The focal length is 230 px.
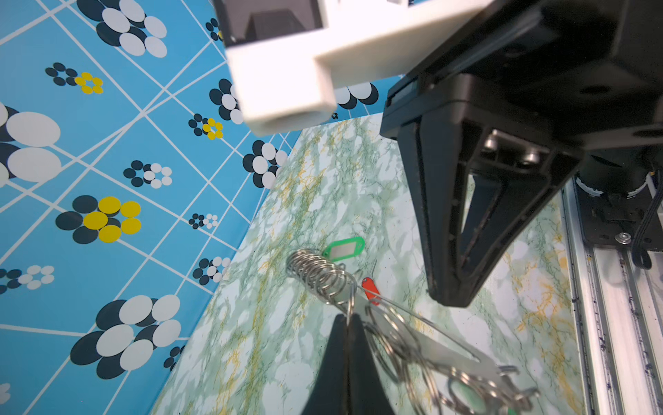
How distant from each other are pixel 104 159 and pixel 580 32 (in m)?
0.69

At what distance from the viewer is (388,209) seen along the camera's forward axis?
49.2 centimetres

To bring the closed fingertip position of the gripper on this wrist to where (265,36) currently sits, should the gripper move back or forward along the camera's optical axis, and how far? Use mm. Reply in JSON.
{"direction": "back", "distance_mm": 28}

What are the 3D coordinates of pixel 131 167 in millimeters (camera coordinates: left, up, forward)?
(465, 50, 501)

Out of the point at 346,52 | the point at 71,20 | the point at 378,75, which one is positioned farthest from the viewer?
the point at 71,20

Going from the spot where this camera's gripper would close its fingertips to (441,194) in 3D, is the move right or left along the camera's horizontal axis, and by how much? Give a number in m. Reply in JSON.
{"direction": "right", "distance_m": 0.038}

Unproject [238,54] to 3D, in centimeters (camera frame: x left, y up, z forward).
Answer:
(3.0, 3.6, 6.5)

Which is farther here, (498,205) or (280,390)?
(280,390)

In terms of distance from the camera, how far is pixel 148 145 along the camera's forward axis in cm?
52.4

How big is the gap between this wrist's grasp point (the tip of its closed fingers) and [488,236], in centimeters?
7.3

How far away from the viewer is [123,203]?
492 millimetres

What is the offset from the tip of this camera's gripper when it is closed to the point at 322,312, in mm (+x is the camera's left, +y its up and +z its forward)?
(43, -159, 343)

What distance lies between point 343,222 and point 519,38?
481mm

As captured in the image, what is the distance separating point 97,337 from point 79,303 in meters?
0.07

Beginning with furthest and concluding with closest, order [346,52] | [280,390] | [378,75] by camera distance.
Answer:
1. [280,390]
2. [378,75]
3. [346,52]

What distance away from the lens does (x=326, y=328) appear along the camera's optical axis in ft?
1.36

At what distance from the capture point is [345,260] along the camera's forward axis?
18.67 inches

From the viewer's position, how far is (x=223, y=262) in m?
0.66

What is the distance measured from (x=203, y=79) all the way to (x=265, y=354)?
0.64 metres

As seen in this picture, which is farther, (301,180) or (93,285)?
(301,180)

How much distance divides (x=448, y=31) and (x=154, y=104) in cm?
67.3

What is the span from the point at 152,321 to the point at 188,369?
13.4 centimetres

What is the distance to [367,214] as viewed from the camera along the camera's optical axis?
51.1cm

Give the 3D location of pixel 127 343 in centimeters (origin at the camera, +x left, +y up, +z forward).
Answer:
(47.1, -30.3, 50.0)

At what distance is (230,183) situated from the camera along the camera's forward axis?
0.68 metres

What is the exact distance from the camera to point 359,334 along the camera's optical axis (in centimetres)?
7.9

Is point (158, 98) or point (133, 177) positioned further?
point (158, 98)
